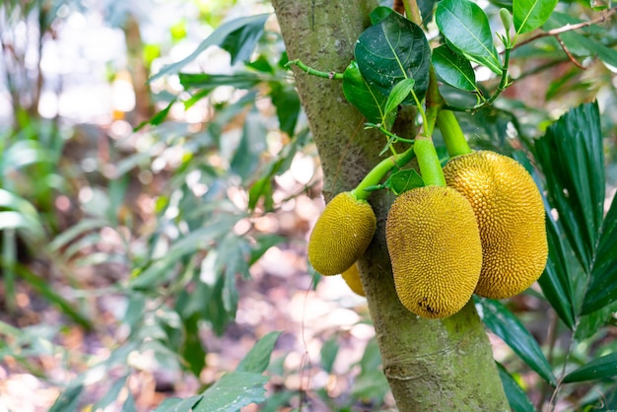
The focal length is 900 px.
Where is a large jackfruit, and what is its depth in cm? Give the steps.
Pixel: (503, 220)
Endpoints: (483, 151), (522, 289)
Apparent size = √((522 − 483)² + (289 − 151)²) = 143 px
Real size ≈ 27.4 cm
Distance from the camera = focal length × real size ÷ apparent size = 900 × 27.4 ÷ 143 = 172.4 cm
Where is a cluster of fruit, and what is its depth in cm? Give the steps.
Pixel: (445, 236)
Endpoints: (308, 253), (543, 222)
Apparent size = √((543 − 308)² + (253 − 222)²) = 237 px
Real size ≈ 44.9 cm
Distance from the camera = focal length × real size ÷ apparent size = 900 × 44.9 ÷ 237 = 170.5 cm
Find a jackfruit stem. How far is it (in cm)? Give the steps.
Pixel: (381, 172)
Endpoints: (353, 195), (412, 147)
Apparent size = √((412 − 353)² + (195 − 147)²) = 76 px
Real size ≈ 15.1 cm
Distance from the camera = focal length × real size ÷ apparent size = 900 × 15.1 ÷ 76 = 178.8 cm
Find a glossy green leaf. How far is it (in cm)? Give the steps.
Pixel: (575, 176)
Endpoints: (571, 109), (584, 269)
Apparent size = √((584 − 571)² + (269 − 109)²) = 161 px
Real size ≈ 39.4 cm
Distance from the camera = focal length × real size ÷ apparent size = 900 × 39.4 ÷ 161 = 220.2 cm
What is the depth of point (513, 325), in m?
2.242
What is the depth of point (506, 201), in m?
1.700
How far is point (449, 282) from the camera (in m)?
1.618
